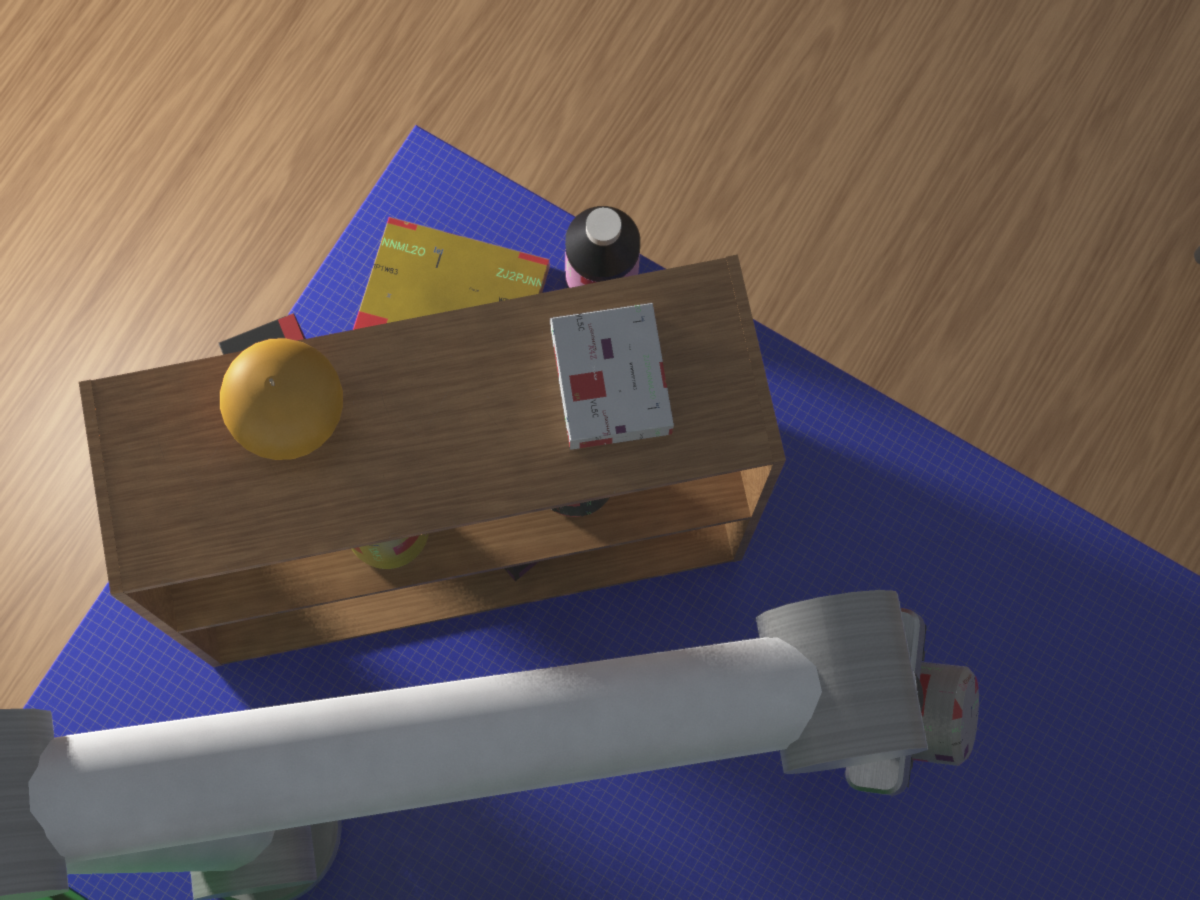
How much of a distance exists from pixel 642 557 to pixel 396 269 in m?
0.349

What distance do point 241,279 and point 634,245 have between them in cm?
101.9

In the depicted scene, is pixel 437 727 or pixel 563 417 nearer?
pixel 437 727

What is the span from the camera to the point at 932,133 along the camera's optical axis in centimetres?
268.0

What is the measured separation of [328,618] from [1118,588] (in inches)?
27.86

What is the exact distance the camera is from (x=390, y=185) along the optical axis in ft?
6.111

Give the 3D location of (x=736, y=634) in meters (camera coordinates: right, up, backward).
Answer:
(0.122, -0.165, -1.766)

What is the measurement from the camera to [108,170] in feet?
8.714

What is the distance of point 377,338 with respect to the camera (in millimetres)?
1418

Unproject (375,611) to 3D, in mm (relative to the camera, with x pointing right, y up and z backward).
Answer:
(-199, -143, -1759)

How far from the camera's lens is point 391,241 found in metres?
1.826

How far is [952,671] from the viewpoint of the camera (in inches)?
61.28

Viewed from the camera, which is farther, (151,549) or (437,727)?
(151,549)

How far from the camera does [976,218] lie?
2.652 metres

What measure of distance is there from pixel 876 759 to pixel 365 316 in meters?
0.679

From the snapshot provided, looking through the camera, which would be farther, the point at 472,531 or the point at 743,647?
the point at 472,531

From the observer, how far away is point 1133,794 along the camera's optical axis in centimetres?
173.6
